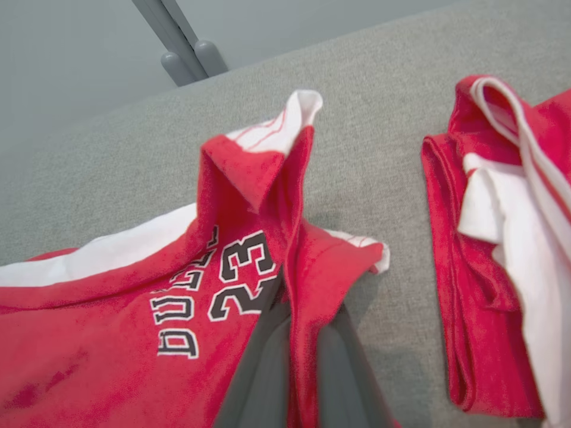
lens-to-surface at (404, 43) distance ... 22.8 centimetres
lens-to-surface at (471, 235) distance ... 11.6 centimetres
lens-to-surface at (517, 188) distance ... 11.1 centimetres
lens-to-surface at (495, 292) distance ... 11.0 centimetres
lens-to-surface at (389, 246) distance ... 14.6 centimetres
